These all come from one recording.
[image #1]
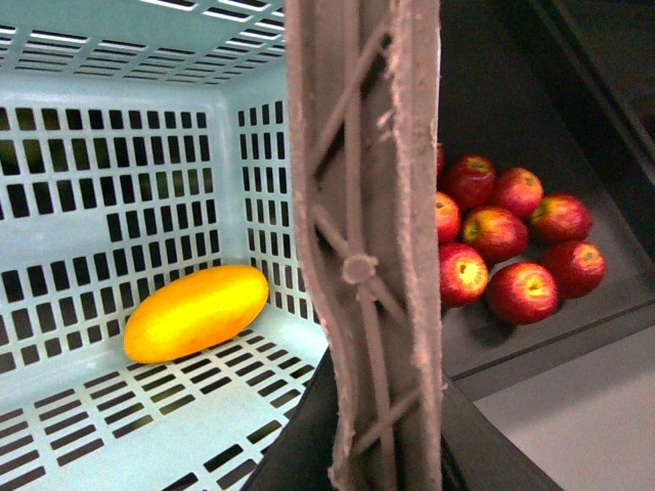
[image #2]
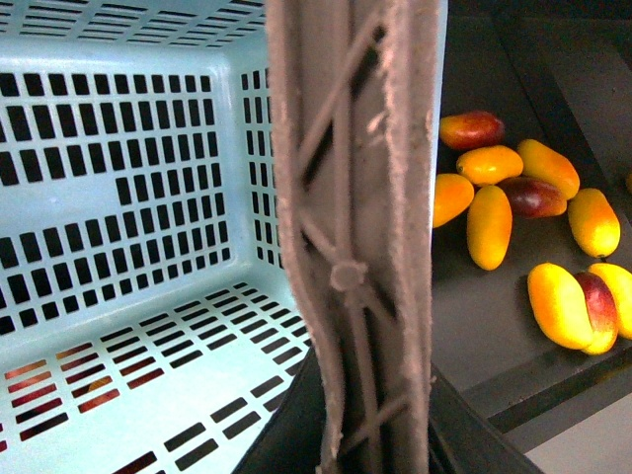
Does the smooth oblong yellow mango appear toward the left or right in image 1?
Left
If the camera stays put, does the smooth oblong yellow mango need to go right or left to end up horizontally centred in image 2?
Left
